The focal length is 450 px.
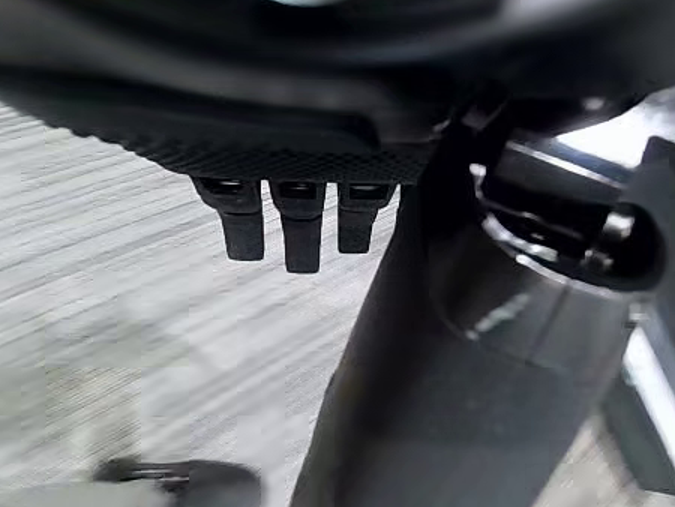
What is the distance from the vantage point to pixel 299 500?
0.100 metres

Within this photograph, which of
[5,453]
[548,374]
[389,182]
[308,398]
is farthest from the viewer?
[308,398]

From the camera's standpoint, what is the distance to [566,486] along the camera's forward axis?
2.546 feet

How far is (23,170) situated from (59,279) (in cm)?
13.8

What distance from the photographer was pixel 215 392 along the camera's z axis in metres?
0.593

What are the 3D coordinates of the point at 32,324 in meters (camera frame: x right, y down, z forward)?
(-0.348, 0.082, 0.533)

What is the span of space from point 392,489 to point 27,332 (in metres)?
0.583

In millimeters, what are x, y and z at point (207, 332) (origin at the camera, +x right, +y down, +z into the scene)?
(-171, 104, 603)

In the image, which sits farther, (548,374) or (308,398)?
(308,398)

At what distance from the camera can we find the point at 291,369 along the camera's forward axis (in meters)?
0.636

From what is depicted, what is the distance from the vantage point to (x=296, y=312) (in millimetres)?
652

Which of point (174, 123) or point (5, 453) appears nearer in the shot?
point (174, 123)

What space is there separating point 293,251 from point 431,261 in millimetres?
151

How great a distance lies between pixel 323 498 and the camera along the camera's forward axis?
0.286ft

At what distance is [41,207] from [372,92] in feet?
2.025

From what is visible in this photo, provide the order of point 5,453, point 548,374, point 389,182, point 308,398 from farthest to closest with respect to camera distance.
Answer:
point 308,398, point 5,453, point 389,182, point 548,374

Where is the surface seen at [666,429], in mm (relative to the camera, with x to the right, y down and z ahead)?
(503, 269, 670)

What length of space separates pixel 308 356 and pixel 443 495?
59.1 centimetres

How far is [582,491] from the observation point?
78.8 centimetres

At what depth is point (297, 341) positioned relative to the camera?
0.646 m

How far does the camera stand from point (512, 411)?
6.3 cm

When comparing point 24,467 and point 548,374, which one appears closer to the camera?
point 548,374

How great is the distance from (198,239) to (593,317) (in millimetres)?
606
